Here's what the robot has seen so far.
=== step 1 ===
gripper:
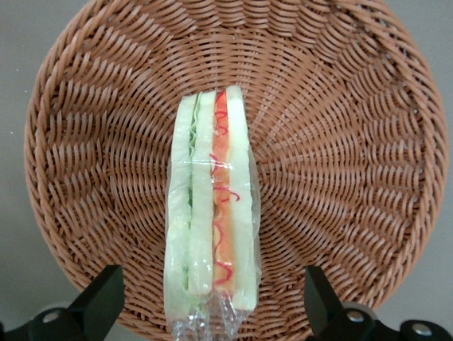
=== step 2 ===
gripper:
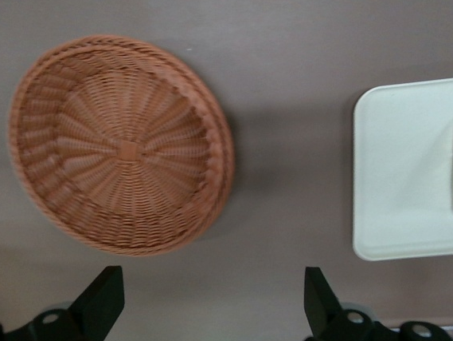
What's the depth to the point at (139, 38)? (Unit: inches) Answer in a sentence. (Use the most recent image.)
The point at (139, 38) appears at a camera distance of 15.8 inches.
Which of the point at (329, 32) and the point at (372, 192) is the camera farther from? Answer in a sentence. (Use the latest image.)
Between the point at (329, 32) and the point at (372, 192), the one lying at greater depth is the point at (372, 192).
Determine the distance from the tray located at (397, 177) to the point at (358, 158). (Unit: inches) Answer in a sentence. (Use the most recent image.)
The actual distance between the tray located at (397, 177) and the point at (358, 158) is close to 2.6 inches.
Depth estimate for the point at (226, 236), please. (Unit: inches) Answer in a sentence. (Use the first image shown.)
The distance between the camera and the point at (226, 236) comes out to 6.5 inches.
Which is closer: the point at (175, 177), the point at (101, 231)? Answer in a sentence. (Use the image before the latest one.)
For the point at (175, 177) versus the point at (101, 231), closer to the camera is the point at (175, 177).
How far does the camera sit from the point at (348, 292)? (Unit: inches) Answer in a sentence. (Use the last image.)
Looking through the camera, the point at (348, 292) is about 20.0 inches away.
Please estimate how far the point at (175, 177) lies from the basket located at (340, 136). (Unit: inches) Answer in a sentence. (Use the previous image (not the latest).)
The point at (175, 177) and the basket located at (340, 136) sit about 5.3 inches from each other.
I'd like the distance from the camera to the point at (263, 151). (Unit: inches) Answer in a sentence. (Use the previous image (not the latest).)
The z-distance from the camera to the point at (263, 151) is 9.7 inches.
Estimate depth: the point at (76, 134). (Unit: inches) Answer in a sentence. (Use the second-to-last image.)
The point at (76, 134) has a depth from the camera of 9.2 inches.
